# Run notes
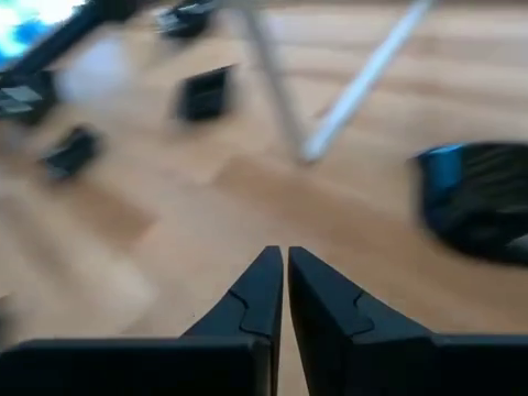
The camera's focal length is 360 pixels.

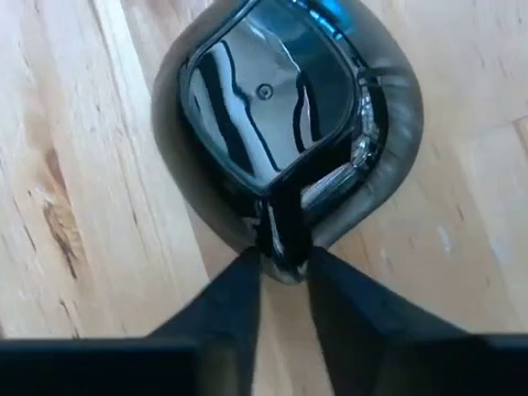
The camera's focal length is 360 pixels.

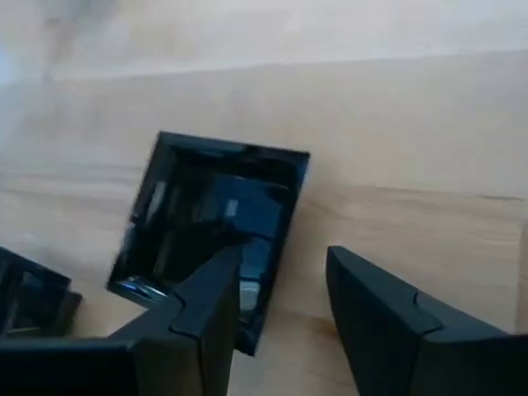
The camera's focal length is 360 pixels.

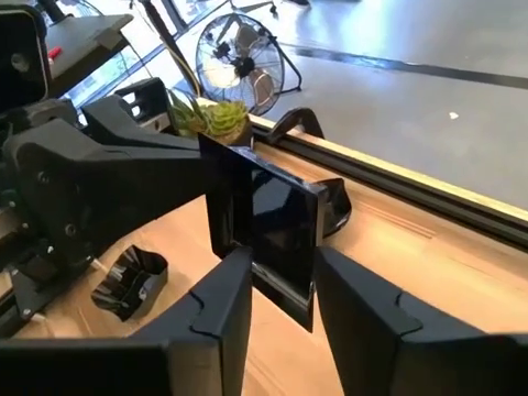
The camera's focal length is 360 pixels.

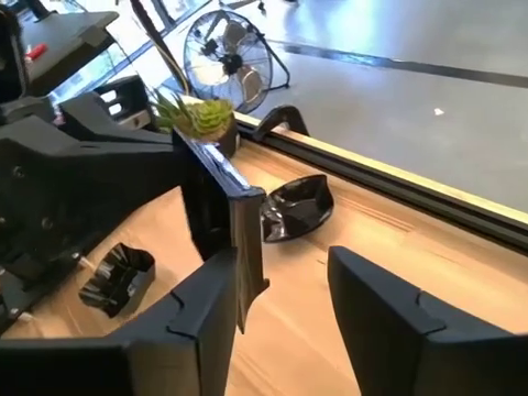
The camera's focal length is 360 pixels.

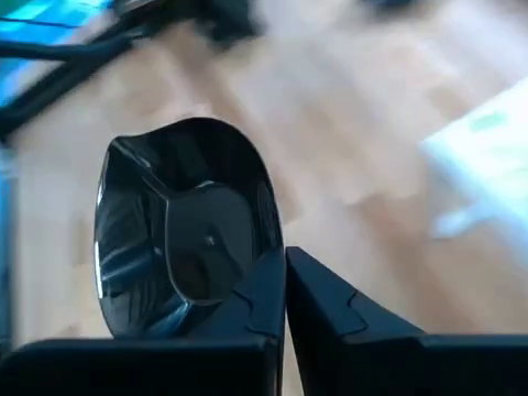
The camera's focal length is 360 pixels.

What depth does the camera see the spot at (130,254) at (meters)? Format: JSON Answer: {"answer_m": 0.15}
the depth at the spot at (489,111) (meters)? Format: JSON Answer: {"answer_m": 0.19}
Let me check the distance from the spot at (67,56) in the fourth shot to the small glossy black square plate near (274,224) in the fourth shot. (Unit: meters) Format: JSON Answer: {"answer_m": 0.93}
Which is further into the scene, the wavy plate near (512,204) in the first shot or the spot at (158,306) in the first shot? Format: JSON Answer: {"answer": "spot at (158,306) in the first shot"}
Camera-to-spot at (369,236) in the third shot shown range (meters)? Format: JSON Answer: {"answer_m": 0.11}
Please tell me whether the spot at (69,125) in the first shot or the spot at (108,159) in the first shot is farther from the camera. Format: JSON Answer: {"answer": "spot at (69,125) in the first shot"}
